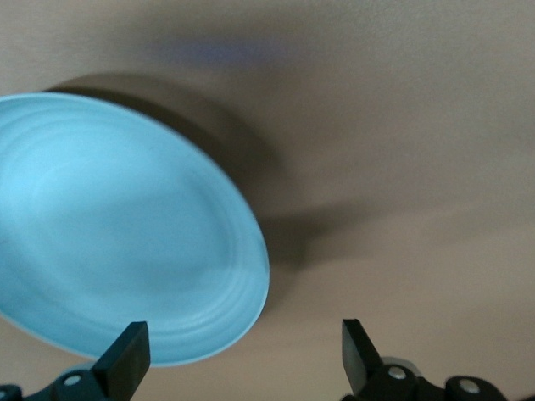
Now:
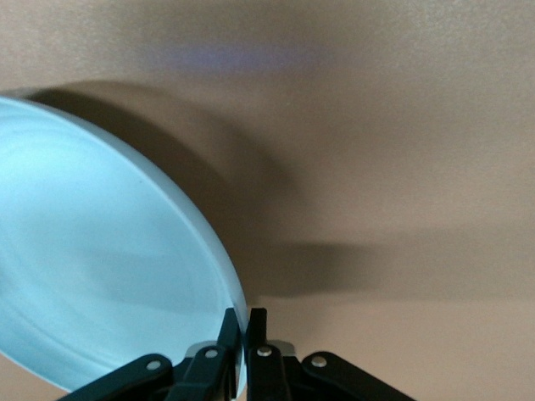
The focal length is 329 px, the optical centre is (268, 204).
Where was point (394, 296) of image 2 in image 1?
[356, 212]
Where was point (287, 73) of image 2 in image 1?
[215, 29]
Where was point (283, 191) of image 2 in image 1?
[238, 135]
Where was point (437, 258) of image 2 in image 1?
[383, 168]
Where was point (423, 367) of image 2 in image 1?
[400, 275]
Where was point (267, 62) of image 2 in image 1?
[196, 23]
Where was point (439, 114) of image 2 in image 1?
[347, 37]
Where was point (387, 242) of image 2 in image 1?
[336, 162]
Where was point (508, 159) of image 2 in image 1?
[414, 64]
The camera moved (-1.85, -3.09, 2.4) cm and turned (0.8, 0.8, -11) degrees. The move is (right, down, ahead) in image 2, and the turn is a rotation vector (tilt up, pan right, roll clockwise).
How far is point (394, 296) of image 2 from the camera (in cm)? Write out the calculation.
Match in image 1: (356, 212)
Lens distortion: small
With the camera's turn undone = (356, 212) rotated by (-0.8, -0.8, 11) degrees = (348, 233)
Parallax in y = 233 − 296 = -63 px
Pixels from centre = 233 − 204 = 29 px
Depth = (focal length × move down − pixels from centre × move ahead) ÷ parallax = (329 × (-3.09) − 29 × 2.4) ÷ (-63) = (-1016.61 − 69.6) ÷ (-63) = -1086.21 ÷ (-63) = 17.2 cm
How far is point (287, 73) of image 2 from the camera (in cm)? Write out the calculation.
Match in image 1: (215, 29)
Lens distortion: small
With the camera's turn undone = (215, 29) rotated by (-0.8, -0.8, 11) degrees = (244, 27)
Parallax in y = 27 − 73 = -46 px
Pixels from centre = 27 − 204 = -177 px
Depth = (focal length × move down − pixels from centre × move ahead) ÷ parallax = (329 × (-3.09) − (-177) × 2.4) ÷ (-46) = (-1016.61 − (-424.8)) ÷ (-46) = -591.81 ÷ (-46) = 12.9 cm
